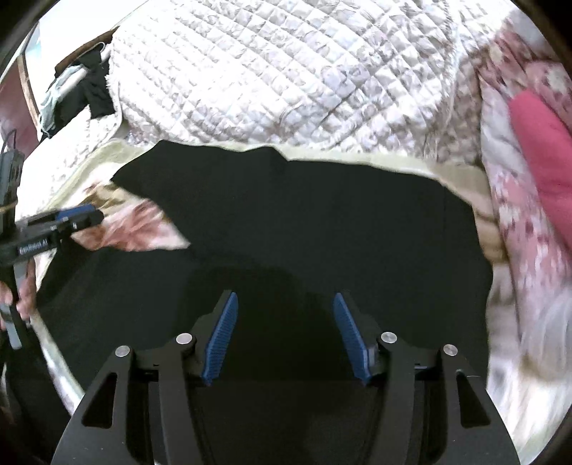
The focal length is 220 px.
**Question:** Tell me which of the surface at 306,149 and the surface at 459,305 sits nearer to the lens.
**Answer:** The surface at 459,305.

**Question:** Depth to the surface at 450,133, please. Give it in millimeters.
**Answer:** Around 274 mm.

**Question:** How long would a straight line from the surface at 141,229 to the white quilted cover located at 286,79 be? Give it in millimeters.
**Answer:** Around 333 mm.

